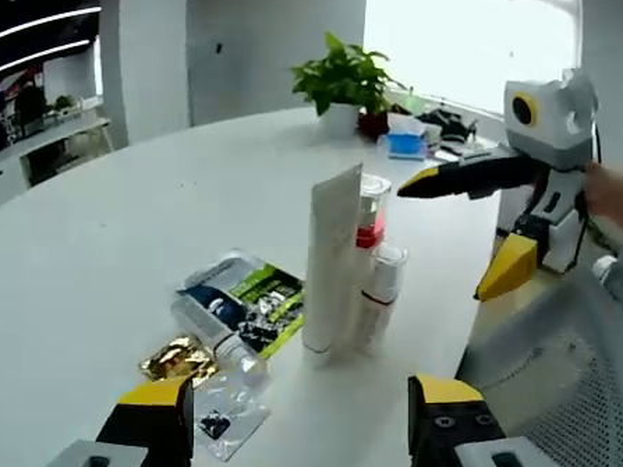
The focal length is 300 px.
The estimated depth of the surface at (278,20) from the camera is 2.22 metres.
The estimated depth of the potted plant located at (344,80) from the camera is 0.86 metres.
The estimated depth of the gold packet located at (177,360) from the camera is 0.25 metres.
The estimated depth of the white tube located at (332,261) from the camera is 0.19 metres.
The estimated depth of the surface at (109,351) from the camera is 0.24 metres.
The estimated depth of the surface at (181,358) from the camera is 0.26 metres.
